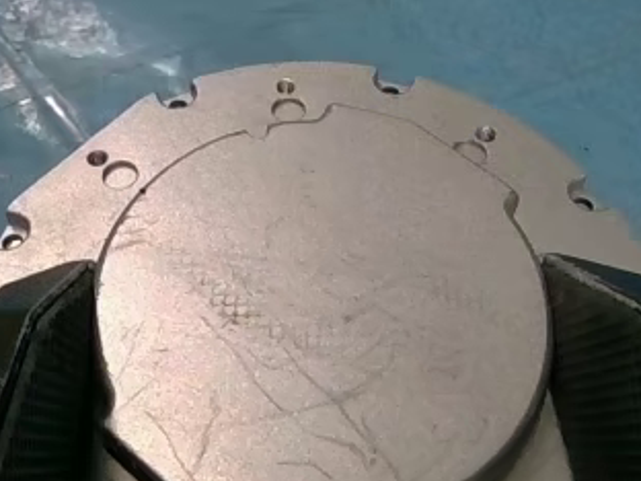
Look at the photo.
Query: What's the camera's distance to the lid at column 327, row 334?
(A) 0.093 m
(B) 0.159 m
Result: (A)
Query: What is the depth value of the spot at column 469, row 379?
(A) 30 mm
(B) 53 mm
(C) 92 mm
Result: (C)
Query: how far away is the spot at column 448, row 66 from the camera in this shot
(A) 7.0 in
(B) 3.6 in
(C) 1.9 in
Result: (A)
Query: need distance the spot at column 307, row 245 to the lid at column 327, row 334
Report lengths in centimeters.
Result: 1.2 cm
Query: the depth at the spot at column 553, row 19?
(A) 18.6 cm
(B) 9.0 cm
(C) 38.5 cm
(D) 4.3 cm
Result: (A)
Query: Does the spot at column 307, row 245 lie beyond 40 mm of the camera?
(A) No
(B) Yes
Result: (B)
